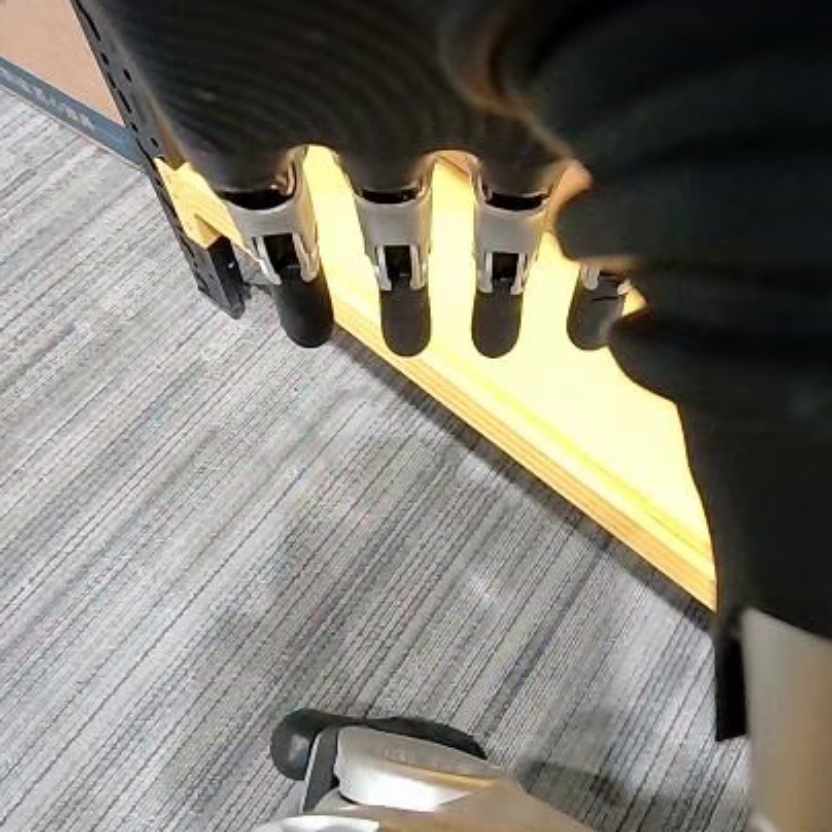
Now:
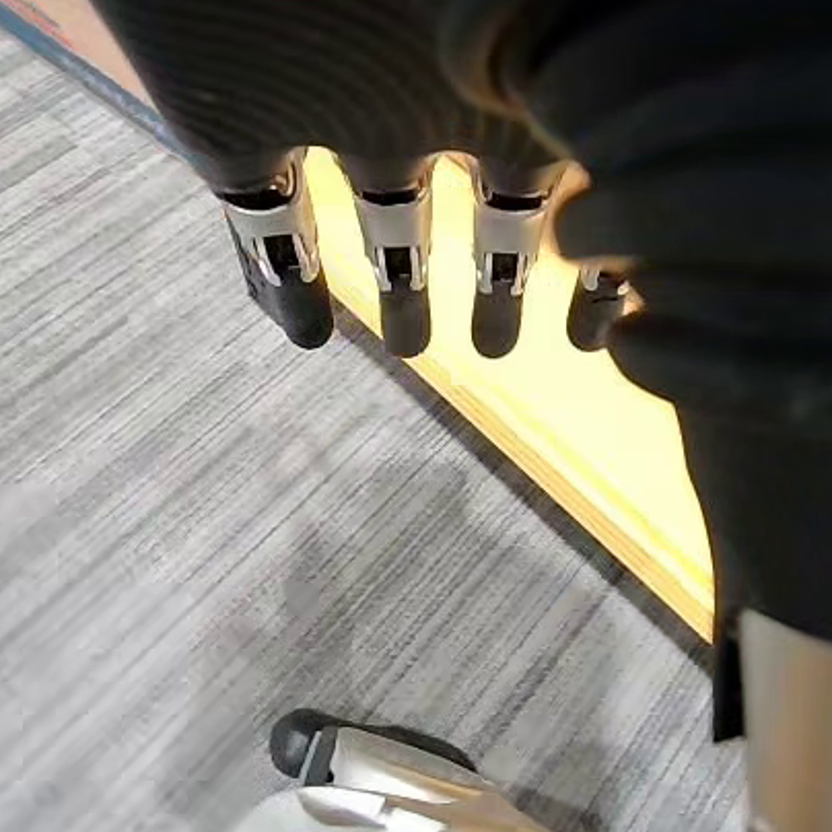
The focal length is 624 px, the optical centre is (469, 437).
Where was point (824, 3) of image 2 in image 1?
on the gripper
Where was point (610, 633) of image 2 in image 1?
[603, 600]
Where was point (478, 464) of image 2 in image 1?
[456, 446]
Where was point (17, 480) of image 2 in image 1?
out of view
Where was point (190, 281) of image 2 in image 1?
[135, 280]
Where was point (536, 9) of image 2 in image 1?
on the gripper
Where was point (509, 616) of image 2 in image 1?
[502, 594]
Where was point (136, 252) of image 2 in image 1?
[75, 255]
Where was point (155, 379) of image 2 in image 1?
[110, 388]
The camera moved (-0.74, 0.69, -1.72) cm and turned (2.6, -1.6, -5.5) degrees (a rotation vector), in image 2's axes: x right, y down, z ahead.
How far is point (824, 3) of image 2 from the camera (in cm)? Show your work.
Same point in image 1: it moves with the camera, so can't triangulate
Depth ≈ 4.0 cm
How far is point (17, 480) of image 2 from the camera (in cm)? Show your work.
Same point in image 1: out of view, so can't triangulate
Depth ≈ 60.6 cm
